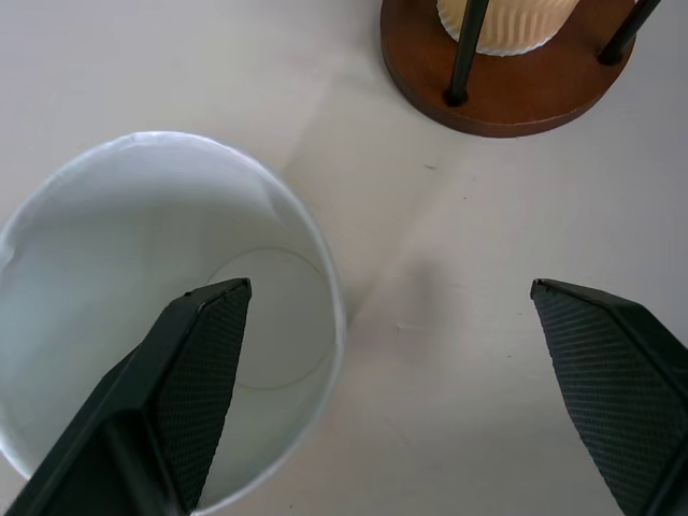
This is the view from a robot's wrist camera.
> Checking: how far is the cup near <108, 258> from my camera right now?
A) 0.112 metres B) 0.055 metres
A
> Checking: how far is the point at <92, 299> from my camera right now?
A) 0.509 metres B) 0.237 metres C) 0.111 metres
C
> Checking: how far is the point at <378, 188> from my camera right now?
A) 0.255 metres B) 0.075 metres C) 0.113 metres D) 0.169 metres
D
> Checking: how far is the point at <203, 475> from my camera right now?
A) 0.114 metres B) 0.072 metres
B
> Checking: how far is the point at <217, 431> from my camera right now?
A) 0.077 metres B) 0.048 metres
A
